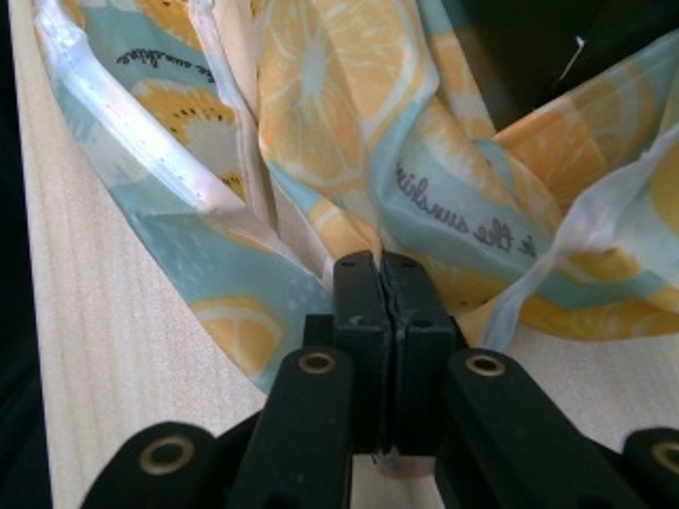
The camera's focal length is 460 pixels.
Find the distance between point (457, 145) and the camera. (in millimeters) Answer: 98 millimeters
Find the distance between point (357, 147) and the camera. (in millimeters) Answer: 103 millimeters
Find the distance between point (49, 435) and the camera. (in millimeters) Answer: 107 millimeters
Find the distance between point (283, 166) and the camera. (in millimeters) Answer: 107 millimeters
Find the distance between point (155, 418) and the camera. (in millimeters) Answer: 108 millimeters
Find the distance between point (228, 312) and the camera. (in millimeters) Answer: 90 millimeters
